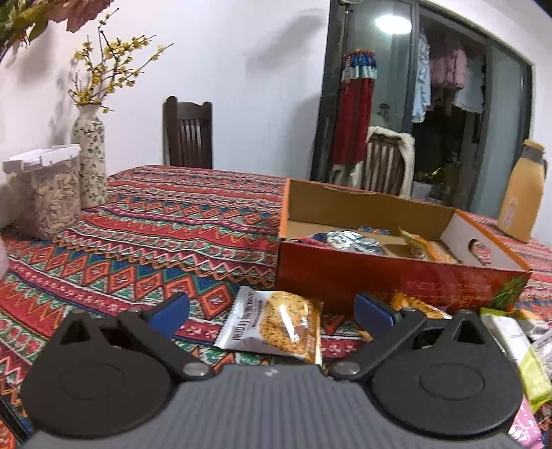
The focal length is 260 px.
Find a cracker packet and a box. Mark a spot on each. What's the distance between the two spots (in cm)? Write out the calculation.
Cracker packet: pixel (278, 323), depth: about 18.2 cm
Box: pixel (326, 275), depth: about 20.6 cm
Difference in the image plane: about 5.1 cm
Depth difference = 20.6 - 18.2 = 2.4 cm
Straight-line distance = sqrt(difference in the image plane^2 + depth difference^2) = sqrt(5.1^2 + 2.4^2) = 5.6 cm
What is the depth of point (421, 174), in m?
3.296
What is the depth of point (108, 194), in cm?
45.7
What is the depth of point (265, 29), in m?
1.511
